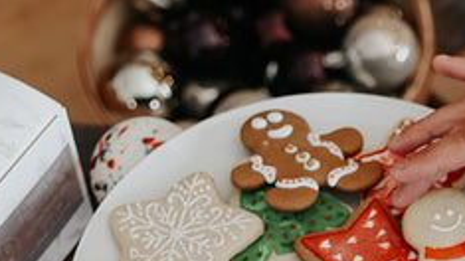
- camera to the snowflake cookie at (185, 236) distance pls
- 1096 millimetres
